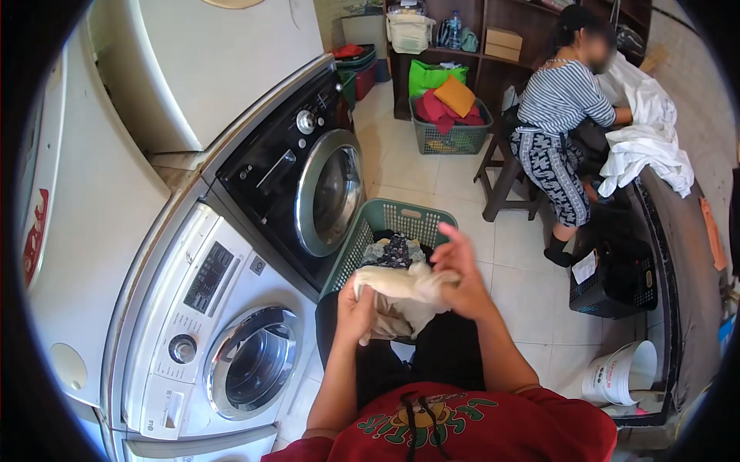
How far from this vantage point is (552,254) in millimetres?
1043

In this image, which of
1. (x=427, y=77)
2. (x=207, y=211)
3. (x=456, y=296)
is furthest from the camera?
(x=427, y=77)

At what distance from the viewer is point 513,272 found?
1.111m

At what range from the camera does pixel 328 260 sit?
979mm

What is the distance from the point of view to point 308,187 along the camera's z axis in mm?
668

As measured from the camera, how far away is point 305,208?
0.678m

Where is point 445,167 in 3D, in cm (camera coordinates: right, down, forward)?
(42.5, -37.5, 160.5)

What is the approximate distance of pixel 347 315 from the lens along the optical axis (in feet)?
1.098

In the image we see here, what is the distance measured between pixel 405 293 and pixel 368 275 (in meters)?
0.060

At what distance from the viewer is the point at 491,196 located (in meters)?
1.241

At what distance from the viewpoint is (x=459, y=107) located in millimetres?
1358

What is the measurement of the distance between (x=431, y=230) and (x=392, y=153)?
893 millimetres

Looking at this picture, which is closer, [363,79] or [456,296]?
[456,296]

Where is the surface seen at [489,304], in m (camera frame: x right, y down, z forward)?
(0.143, 0.115, 0.287)

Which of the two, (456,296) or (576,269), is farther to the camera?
(576,269)

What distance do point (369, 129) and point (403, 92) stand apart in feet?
1.623

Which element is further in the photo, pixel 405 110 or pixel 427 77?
pixel 405 110

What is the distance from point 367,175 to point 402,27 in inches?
43.95

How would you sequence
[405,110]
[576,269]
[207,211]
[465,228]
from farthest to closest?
[405,110], [465,228], [576,269], [207,211]

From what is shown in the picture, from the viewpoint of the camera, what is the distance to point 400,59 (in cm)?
174.5

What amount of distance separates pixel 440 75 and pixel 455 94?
0.342 m

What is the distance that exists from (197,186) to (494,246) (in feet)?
4.325

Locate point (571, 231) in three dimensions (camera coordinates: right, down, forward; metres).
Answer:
(0.884, 0.049, 0.871)
